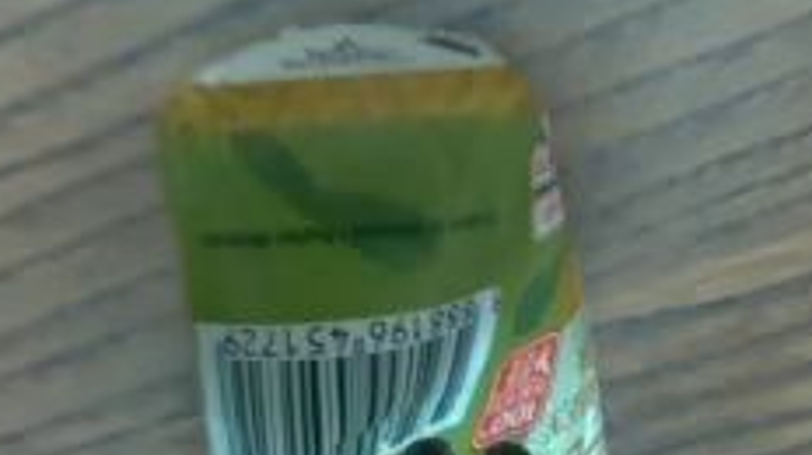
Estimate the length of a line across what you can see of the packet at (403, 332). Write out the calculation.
True span ≈ 5.0 cm
Edge pixels: (202, 365), (582, 304)
Span in the image = √((582 − 202)² + (365 − 304)²) = 385 px
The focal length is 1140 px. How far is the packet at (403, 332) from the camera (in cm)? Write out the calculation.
Distance = focal length × true span ÷ span in the image = 1140 × 5.0 ÷ 385 = 14.8 cm
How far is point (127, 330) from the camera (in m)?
0.173
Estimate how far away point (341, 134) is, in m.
0.136
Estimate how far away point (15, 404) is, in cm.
17.3
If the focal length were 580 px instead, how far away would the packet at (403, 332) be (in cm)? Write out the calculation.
Distance = focal length × true span ÷ span in the image = 580 × 5.0 ÷ 385 = 7.5 cm
